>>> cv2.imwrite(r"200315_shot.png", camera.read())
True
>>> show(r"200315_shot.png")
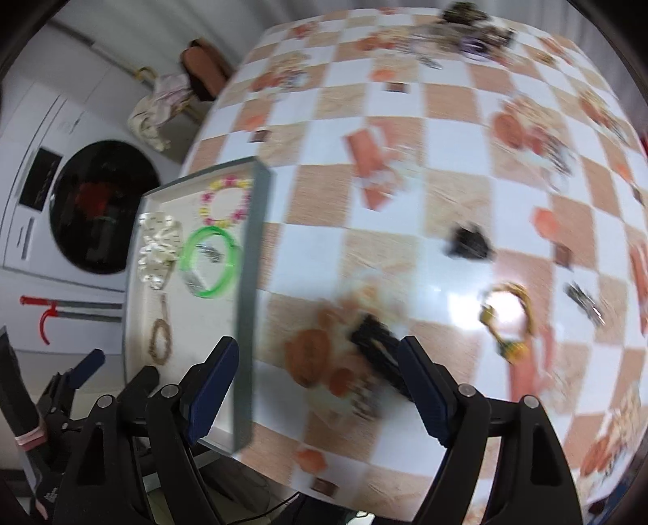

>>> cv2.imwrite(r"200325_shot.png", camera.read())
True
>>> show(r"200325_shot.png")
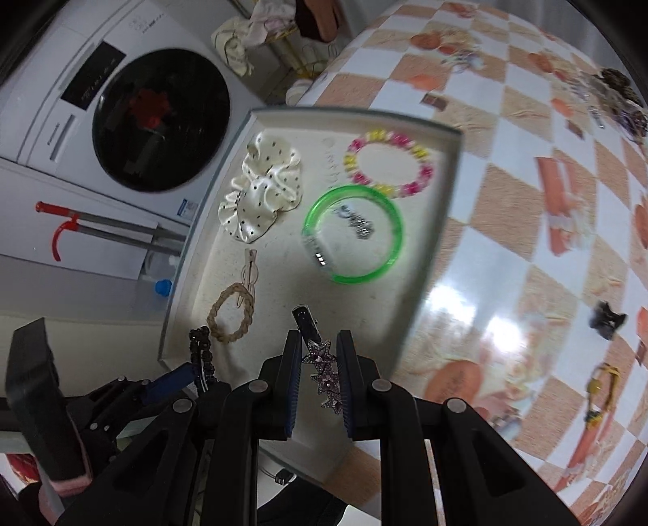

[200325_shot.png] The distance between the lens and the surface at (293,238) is 0.211m.
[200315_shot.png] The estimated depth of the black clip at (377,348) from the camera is 0.183m.
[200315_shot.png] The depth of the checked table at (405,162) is 0.203m.
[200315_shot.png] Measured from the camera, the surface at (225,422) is 0.222m away.
